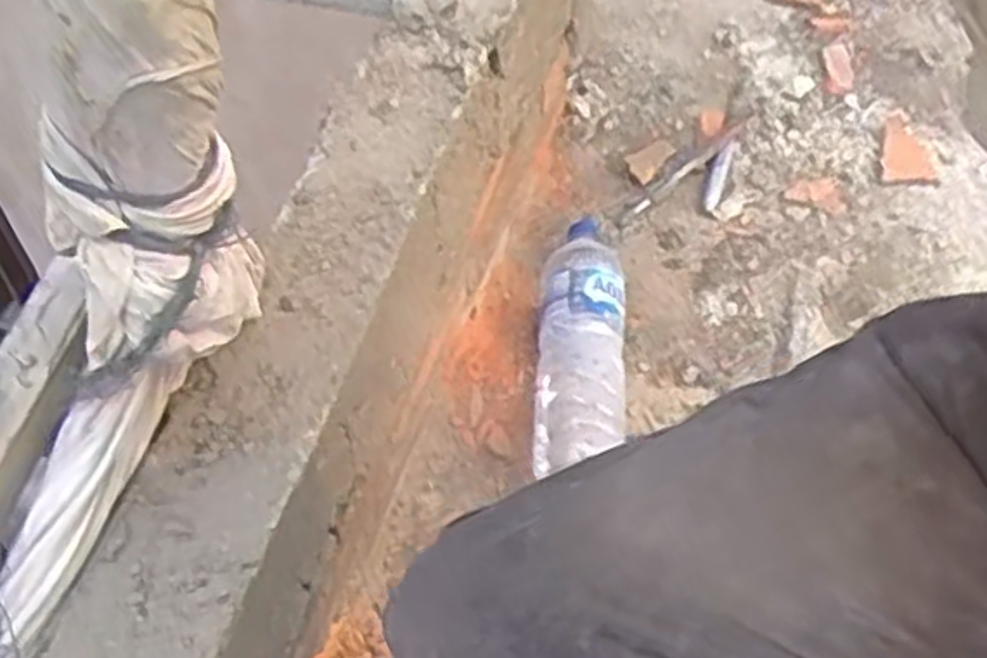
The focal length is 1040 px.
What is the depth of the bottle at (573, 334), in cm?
105.1
